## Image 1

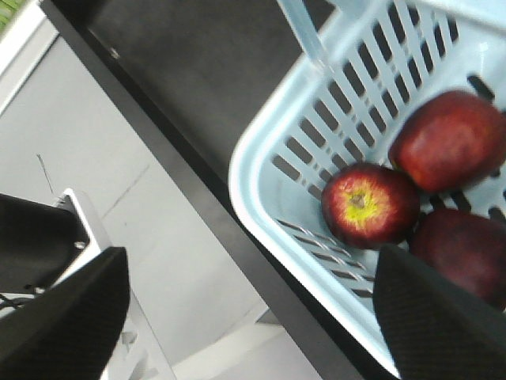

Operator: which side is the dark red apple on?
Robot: Right.
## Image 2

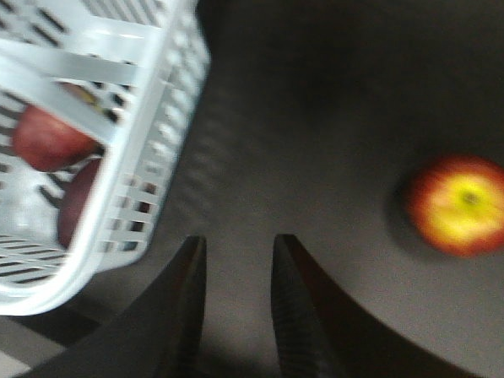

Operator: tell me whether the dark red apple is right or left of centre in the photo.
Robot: Left.
